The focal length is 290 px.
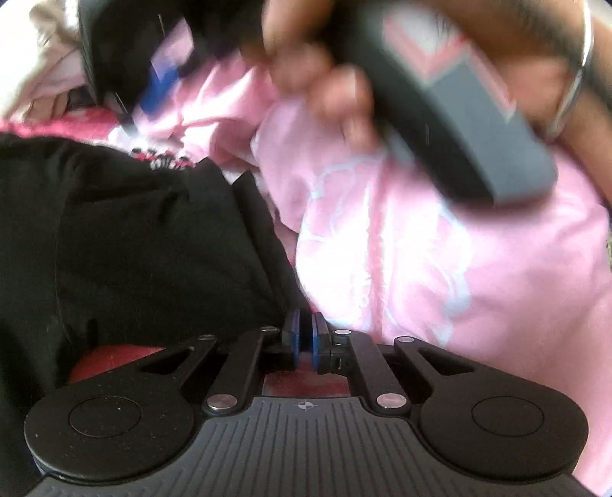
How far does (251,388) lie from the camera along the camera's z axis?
0.07 meters

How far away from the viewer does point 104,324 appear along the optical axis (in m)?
0.10

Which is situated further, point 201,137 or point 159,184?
point 201,137

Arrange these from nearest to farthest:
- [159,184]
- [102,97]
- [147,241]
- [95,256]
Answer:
[95,256], [147,241], [159,184], [102,97]

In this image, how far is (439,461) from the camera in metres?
0.04

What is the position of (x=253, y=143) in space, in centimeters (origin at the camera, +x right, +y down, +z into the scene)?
(-4.6, -9.2, 23.0)

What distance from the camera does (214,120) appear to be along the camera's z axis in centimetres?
20.6

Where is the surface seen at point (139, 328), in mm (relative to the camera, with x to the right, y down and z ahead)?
(-72, 33, 105)

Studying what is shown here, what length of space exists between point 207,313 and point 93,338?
56 mm

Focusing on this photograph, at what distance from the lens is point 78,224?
0.12 metres

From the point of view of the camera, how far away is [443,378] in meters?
0.07

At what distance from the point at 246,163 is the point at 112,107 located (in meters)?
0.17

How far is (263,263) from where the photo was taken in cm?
16.3

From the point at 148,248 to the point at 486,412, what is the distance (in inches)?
6.34

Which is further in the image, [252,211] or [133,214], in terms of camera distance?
[252,211]

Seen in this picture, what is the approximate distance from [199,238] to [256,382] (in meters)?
0.11

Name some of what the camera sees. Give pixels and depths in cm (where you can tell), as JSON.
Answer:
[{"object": "pink garment", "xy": [440, 268]}, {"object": "bangle", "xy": [586, 46]}, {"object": "black garment", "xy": [145, 245], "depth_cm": 13.9}]

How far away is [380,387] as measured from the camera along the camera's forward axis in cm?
6.5
